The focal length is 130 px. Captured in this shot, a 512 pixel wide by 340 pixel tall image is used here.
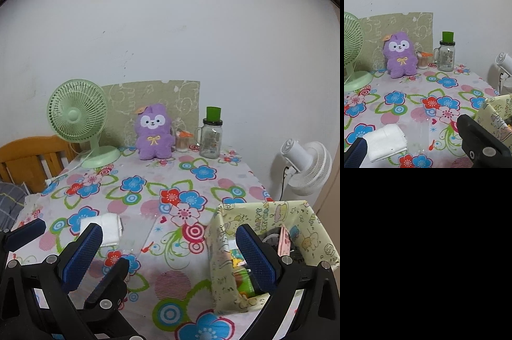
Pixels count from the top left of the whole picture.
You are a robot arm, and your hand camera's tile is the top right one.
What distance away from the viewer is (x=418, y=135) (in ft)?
0.956

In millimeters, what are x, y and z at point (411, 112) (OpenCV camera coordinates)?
(-48, 81, 367)

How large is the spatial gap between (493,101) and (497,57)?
630 millimetres

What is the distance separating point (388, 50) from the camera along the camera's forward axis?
552 millimetres

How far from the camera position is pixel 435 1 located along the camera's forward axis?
0.584m

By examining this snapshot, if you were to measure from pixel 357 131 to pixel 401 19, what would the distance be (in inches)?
21.24

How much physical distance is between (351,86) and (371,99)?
0.143 meters

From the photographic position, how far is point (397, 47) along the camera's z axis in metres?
0.552

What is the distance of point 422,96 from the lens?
43.9cm

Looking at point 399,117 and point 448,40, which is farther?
point 448,40

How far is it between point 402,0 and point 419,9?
97 mm

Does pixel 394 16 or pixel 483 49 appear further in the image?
pixel 483 49

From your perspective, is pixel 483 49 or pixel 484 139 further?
pixel 483 49

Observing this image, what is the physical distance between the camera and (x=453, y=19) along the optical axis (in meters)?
0.659

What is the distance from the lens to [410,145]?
0.265 metres

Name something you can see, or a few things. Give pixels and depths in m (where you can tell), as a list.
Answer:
- purple plush toy (400, 55): 0.545 m
- glass jar mug (447, 55)
- cotton-swab pot (423, 60): 0.626 m
- folded white cloth (387, 142): 0.244 m
- cream cartoon-print box (494, 117): 0.216 m

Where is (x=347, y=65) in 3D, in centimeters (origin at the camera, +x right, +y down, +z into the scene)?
(-29.9, -7.9, 42.3)

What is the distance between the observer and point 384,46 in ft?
1.861
